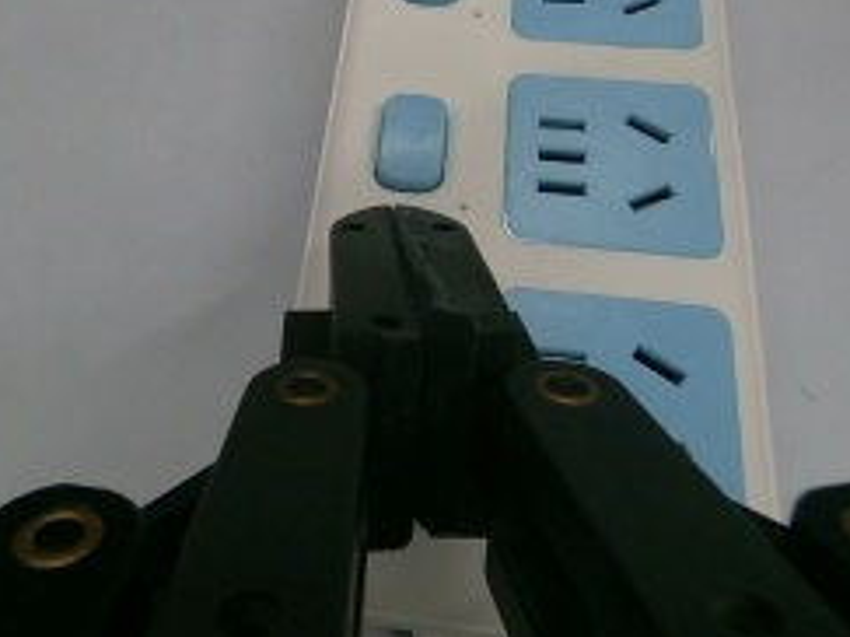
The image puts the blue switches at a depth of 13 centimeters.
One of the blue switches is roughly 1 centimeter across.
